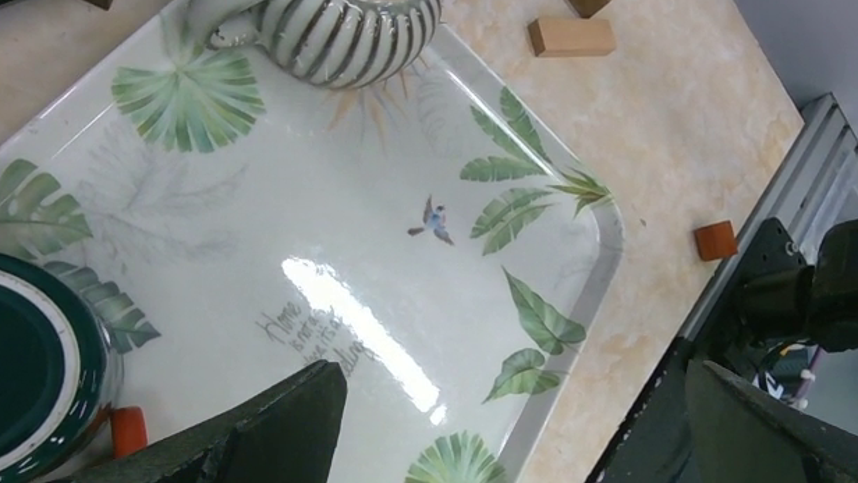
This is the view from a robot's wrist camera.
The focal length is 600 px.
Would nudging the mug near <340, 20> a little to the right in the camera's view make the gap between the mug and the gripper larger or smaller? smaller
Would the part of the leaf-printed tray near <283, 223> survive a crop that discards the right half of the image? yes
